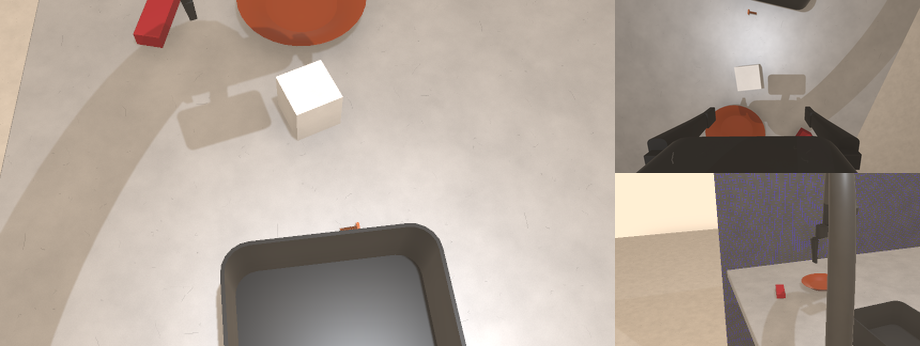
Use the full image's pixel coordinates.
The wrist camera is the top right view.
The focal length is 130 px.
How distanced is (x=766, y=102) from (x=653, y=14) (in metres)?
0.317

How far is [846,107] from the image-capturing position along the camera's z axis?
0.317m

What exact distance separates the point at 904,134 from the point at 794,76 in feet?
5.643

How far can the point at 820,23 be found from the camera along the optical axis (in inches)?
10.99

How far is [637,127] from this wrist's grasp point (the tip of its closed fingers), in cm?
37.8

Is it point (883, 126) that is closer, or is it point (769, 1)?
point (769, 1)

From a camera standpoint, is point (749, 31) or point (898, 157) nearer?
point (749, 31)

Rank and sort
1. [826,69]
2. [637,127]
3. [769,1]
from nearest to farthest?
[769,1] → [826,69] → [637,127]

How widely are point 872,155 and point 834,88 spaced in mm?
1565

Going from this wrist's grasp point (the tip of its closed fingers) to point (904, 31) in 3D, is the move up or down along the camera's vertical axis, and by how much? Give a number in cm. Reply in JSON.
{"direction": "up", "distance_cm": 15.3}

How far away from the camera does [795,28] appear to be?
0.281m

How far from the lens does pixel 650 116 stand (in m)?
0.325

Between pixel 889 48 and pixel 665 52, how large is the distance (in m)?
0.508

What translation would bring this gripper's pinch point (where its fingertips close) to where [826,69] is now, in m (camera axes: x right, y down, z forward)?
(0.147, -0.073, 0.141)

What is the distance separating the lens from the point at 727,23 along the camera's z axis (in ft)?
0.919

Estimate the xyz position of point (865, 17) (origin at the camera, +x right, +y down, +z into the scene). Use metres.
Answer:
(0.212, -0.149, 0.276)

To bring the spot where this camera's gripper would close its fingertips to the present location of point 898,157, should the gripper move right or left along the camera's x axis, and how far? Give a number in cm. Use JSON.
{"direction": "right", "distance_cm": 138.2}

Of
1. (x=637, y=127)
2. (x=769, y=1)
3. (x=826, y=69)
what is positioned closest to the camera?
(x=769, y=1)

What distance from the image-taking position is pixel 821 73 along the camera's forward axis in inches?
11.84

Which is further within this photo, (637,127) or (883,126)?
(883,126)

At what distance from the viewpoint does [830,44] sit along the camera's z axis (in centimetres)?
28.7

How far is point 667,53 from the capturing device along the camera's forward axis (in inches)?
11.56

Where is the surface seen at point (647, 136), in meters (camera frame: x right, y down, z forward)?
(-0.316, 0.131, 0.336)

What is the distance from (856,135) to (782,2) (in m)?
0.366

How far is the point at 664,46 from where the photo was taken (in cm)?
29.1

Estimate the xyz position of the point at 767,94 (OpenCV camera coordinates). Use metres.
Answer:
(0.000, 0.019, 0.311)

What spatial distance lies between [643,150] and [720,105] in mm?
253
